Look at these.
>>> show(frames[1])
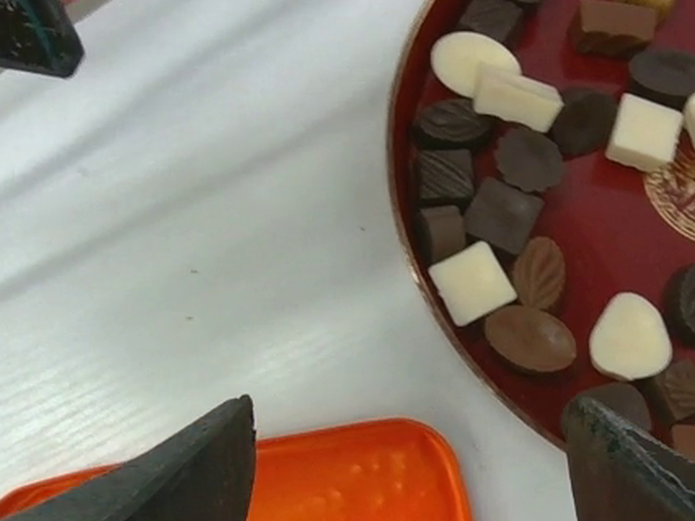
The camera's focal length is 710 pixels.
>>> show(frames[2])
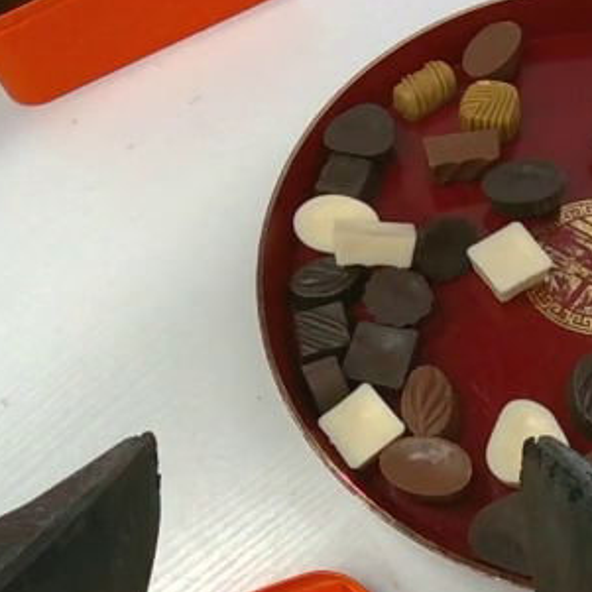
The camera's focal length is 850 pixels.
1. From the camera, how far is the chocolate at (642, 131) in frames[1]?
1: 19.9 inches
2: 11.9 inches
2: 11.9 inches
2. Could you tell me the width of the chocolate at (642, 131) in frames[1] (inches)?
1.1 inches
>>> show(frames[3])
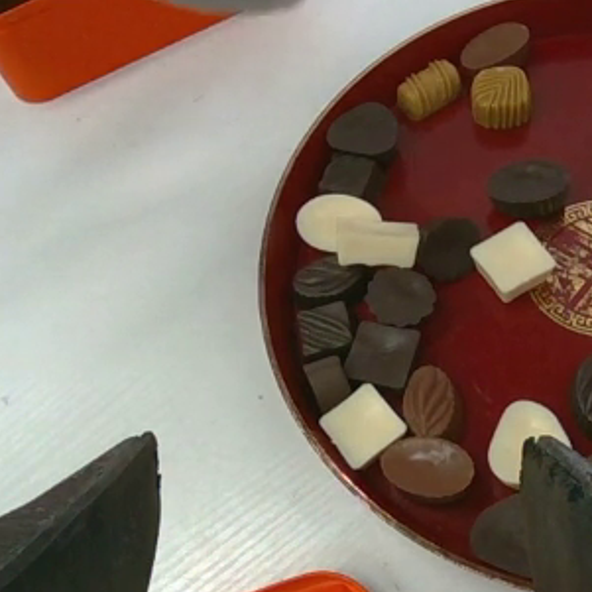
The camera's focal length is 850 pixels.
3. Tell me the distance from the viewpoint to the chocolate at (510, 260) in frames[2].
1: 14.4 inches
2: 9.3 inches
1: 14.4 inches
